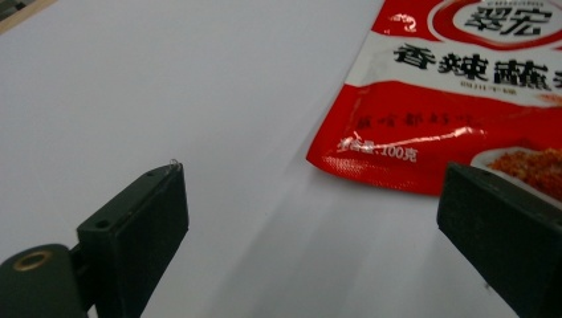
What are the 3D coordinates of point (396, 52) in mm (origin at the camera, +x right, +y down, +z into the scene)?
(74, -68, 183)

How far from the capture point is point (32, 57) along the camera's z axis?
0.25 m

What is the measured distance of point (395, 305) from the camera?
0.12 metres

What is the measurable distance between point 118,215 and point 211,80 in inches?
6.19

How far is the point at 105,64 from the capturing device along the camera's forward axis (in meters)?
0.23

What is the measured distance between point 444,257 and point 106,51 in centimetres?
28.3

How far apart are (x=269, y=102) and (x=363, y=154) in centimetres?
7.4

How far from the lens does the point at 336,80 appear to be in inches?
7.40

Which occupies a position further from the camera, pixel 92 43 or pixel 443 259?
pixel 92 43

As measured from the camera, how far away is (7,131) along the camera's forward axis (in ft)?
0.68

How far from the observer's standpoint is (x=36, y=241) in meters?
0.16

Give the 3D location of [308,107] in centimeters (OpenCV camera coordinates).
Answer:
(1.7, -3.2, 17.9)

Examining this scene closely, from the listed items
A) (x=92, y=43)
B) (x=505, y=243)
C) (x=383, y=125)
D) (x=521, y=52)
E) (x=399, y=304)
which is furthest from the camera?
(x=92, y=43)

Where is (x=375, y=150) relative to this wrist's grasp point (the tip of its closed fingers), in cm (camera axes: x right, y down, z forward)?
(3.6, -1.2, 2.4)

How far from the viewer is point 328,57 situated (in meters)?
0.20

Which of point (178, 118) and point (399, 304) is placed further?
point (178, 118)

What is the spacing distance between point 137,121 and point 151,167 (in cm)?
4.3

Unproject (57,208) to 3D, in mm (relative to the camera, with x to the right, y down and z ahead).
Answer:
(-130, 29, 165)

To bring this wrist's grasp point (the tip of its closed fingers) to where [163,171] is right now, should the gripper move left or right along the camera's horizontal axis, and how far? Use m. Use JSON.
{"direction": "left", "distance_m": 0.045}

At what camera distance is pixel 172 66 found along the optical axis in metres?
0.22

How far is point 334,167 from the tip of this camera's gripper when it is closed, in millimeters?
33

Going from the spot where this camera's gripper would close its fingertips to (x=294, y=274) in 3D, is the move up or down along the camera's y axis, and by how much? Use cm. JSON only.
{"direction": "down", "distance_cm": 4.5}

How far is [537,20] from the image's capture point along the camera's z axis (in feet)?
0.59

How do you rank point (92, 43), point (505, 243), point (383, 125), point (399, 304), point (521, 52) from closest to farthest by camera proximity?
1. point (505, 243)
2. point (399, 304)
3. point (383, 125)
4. point (521, 52)
5. point (92, 43)

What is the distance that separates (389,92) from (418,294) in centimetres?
10.0

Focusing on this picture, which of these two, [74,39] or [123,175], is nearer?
[123,175]
